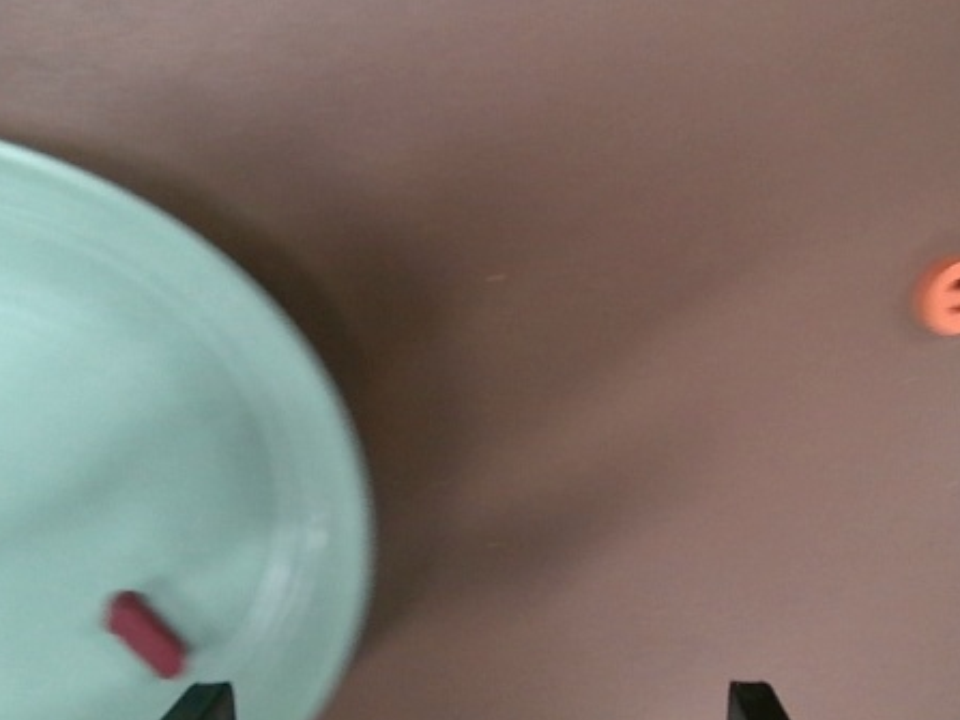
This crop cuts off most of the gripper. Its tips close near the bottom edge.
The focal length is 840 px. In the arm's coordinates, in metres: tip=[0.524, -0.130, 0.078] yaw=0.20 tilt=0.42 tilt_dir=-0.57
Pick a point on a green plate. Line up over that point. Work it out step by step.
Green plate: pixel (89, 418)
Where the gripper would land: (409, 497)
Offset right in the image ≈ -0.076 m
Offset up in the image ≈ 0.039 m
Image right, in the arm's axes = (cos(yaw), sin(yaw)) = (cos(0.20), sin(0.20)) = (0.980, 0.199)
Image up, in the arm's axes = (-sin(yaw), cos(yaw)) = (-0.199, 0.980)
Move = offset right × image right + offset up × image up = -0.076 × (0.980, 0.199) + 0.039 × (-0.199, 0.980) = (-0.082, 0.023) m
New position = tip + move = (0.524, -0.130) + (-0.082, 0.023) = (0.442, -0.107) m
Length of the move = √((-0.082)² + 0.023²) = 0.085 m
Lined up already (within 0.02 m)? 0.085 ≥ 0.02, so no
